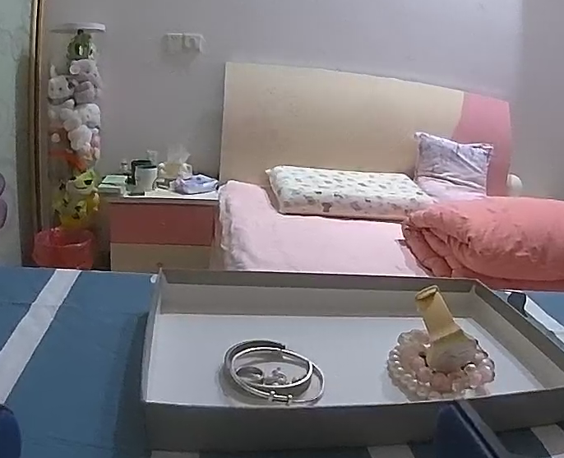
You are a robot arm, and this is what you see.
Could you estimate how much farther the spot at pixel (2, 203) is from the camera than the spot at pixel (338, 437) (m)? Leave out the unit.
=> 1.54
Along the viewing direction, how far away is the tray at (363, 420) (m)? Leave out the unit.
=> 0.28
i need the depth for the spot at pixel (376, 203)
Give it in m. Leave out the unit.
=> 2.00
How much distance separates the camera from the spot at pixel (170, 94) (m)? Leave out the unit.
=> 2.26
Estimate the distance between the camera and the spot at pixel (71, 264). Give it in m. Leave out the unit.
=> 1.93
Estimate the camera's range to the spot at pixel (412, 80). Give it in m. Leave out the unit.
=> 2.41
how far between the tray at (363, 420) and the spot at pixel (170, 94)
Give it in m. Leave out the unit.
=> 2.18
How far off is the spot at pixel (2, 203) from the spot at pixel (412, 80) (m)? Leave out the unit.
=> 1.98
